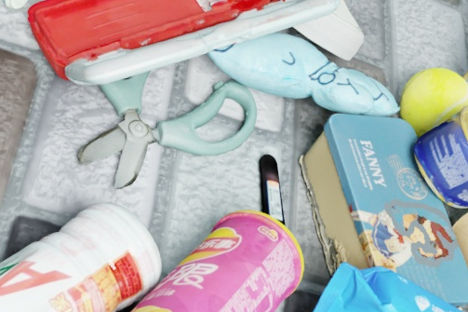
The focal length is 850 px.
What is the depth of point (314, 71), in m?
0.684
